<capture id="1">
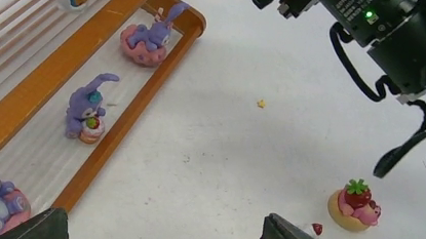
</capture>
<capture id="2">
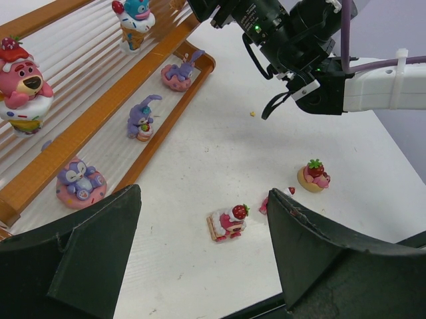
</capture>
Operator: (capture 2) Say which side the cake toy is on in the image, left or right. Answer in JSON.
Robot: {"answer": "right"}
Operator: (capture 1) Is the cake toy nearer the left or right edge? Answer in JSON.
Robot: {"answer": "right"}
